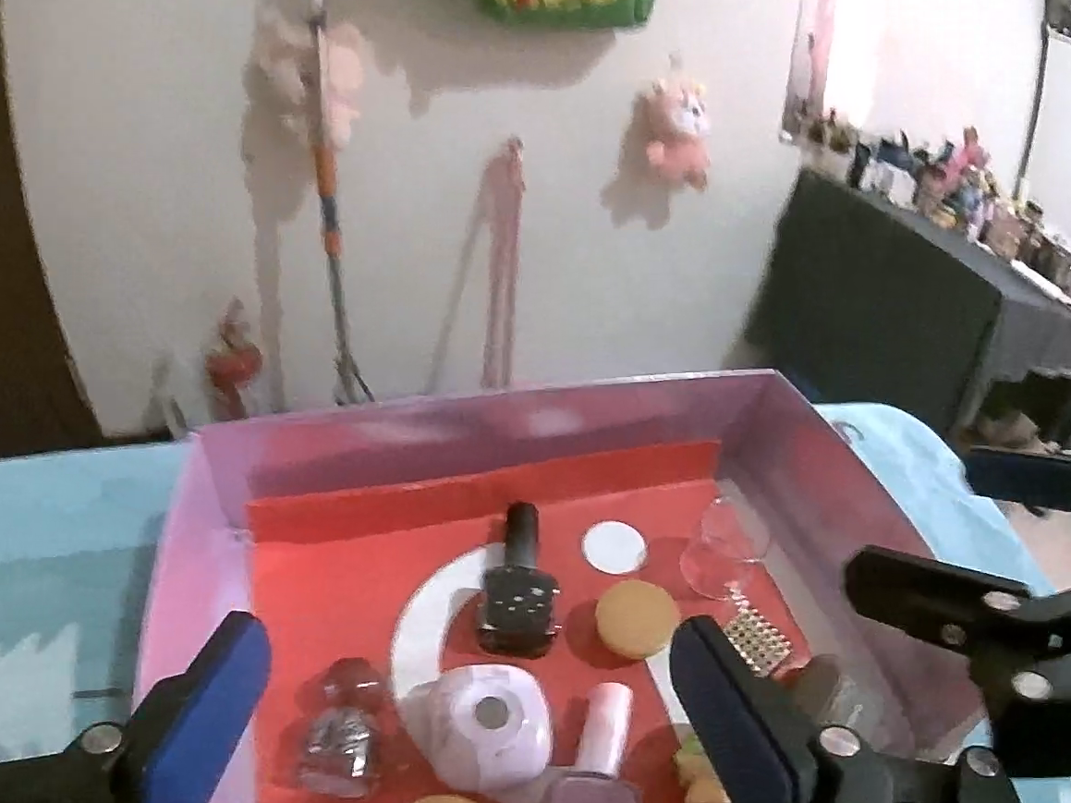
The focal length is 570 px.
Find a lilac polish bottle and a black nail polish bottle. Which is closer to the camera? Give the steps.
Lilac polish bottle: pixel (588, 793), depth: about 17.0 cm
Black nail polish bottle: pixel (518, 594), depth: about 23.4 cm
Comparison: 17.0 < 23.4
Answer: lilac polish bottle
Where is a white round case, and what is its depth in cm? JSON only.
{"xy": [486, 728], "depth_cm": 18.5}
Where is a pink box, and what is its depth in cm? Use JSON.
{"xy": [435, 419], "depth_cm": 26.0}
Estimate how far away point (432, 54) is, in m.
0.88
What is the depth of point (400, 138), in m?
0.99
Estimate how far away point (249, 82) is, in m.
0.85
